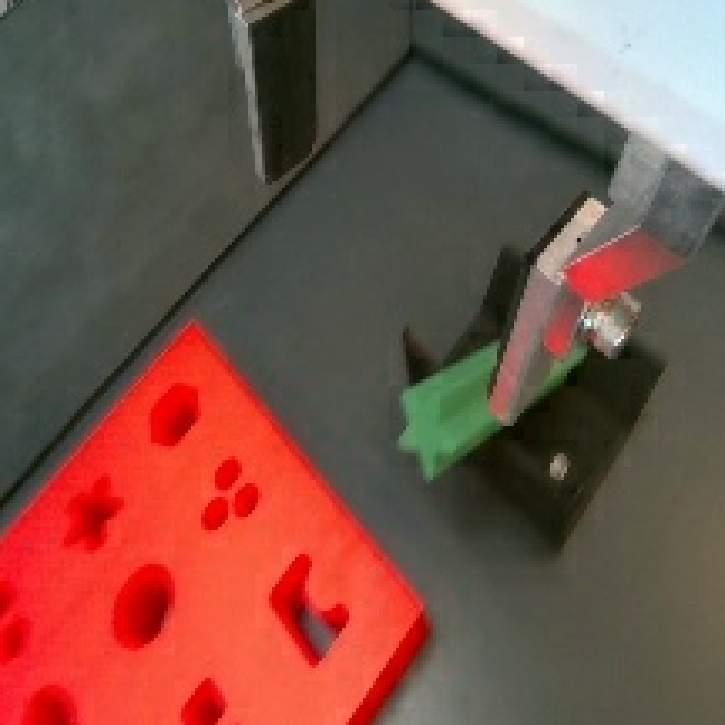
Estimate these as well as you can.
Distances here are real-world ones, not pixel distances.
How far off is point 5,575 from point 182,196? Tell me briefly.
Answer: Roughly 10.0 in.
How far off is point 609,364 from point 115,438? Tell me briefly.
Answer: Roughly 13.0 in.
How far off is point 612,454 from point 521,508? Tell me briefly.
Answer: Roughly 2.5 in.
depth of point 609,364
Tell me briefly.
Answer: Looks like 13.2 in.
So how far away from us is point 612,454 in this picture? Tell me briefly.
Answer: 13.2 in or so.
How far back from the lens is point 182,196? Tell me briefly.
Answer: It's roughly 17.8 in from the lens.
Okay, point 333,501 versus point 115,438: which one's closer to the camera? Tell me briefly.
Answer: I'd say point 333,501.
From the camera, how far is point 521,508? Tell me briefly.
Answer: Depth: 13.0 in.
